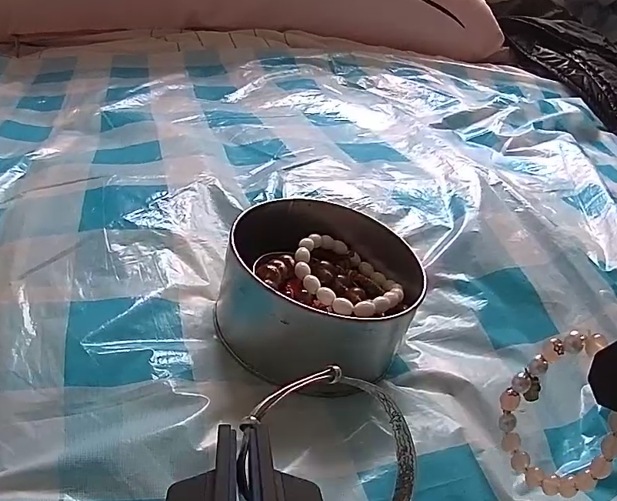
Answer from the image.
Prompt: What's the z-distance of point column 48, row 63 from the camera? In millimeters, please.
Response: 630 millimeters

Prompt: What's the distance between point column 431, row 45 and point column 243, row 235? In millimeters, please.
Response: 818 millimeters

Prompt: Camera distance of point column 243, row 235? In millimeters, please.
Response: 232 millimeters

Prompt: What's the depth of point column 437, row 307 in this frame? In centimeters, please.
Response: 27.2 centimeters

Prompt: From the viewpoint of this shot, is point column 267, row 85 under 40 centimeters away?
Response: No

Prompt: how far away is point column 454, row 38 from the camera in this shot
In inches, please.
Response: 34.8 inches

